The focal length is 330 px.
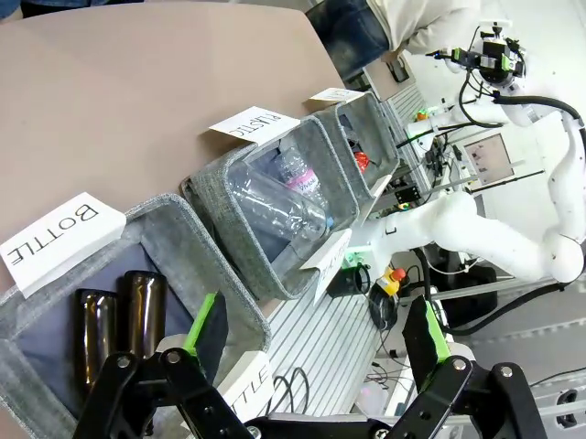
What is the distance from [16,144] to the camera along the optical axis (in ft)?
0.948

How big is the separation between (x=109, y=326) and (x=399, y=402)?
85.8 centimetres

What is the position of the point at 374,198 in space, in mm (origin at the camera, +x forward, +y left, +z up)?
(716, -178, 56)

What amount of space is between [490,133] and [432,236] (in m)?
2.100

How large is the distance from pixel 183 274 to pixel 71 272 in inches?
5.80

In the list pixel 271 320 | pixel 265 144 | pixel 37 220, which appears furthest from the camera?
pixel 271 320

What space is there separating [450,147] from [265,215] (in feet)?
7.742

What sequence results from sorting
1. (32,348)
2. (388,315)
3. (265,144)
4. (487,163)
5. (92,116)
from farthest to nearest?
(487,163), (388,315), (265,144), (92,116), (32,348)

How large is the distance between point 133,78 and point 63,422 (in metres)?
0.470

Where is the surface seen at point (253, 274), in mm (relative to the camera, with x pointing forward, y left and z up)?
(462, 56, -71)

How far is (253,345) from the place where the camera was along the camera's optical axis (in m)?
0.398

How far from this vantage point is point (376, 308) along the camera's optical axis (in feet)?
3.461

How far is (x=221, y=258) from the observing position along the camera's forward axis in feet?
1.221

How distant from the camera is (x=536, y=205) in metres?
2.730

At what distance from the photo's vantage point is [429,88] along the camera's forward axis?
2646 millimetres

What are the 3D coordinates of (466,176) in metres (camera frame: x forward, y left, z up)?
(2.495, -1.446, 0.394)

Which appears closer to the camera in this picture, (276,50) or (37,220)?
(37,220)

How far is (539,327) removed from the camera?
2.250m

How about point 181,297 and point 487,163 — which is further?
point 487,163

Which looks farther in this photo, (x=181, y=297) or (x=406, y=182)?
(x=406, y=182)

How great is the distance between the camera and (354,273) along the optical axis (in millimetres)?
890

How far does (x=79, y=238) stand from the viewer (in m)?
0.270

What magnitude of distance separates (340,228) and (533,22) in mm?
3114
